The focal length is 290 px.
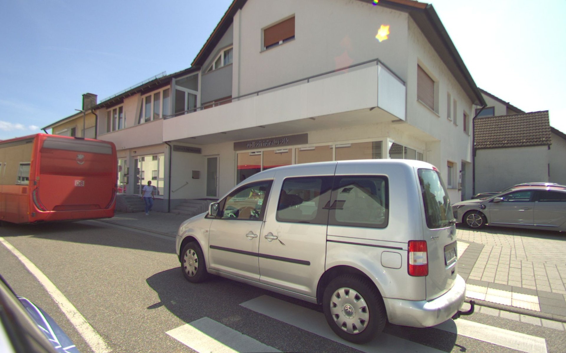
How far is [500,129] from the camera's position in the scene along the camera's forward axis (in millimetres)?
19437

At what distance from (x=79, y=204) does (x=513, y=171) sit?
22151mm

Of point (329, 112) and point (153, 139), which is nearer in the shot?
point (329, 112)

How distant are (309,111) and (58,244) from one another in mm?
7567

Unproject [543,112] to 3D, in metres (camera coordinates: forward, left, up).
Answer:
(18.93, -17.03, 3.95)

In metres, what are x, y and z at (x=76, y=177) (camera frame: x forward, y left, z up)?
(9.26, 6.36, -0.05)

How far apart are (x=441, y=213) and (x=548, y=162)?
65.4 feet

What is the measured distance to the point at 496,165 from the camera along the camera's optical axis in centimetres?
1827

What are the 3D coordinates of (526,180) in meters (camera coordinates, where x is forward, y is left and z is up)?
(17.33, -14.58, -0.29)

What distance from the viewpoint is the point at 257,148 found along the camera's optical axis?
1336 centimetres

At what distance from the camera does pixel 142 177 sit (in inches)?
679

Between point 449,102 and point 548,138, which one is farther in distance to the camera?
point 548,138

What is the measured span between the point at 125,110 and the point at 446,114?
59.2ft

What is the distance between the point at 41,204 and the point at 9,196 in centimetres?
185

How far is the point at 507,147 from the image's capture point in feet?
58.7

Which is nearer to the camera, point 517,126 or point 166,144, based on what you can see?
point 166,144

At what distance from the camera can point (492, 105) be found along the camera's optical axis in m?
25.5

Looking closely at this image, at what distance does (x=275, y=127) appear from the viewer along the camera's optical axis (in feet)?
35.2

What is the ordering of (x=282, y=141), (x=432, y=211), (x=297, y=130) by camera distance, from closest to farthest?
(x=432, y=211) < (x=297, y=130) < (x=282, y=141)

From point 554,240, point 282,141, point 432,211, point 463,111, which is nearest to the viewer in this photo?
point 432,211

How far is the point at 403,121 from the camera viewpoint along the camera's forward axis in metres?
9.32

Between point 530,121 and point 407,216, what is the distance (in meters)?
21.3

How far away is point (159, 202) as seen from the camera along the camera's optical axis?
15.5 m
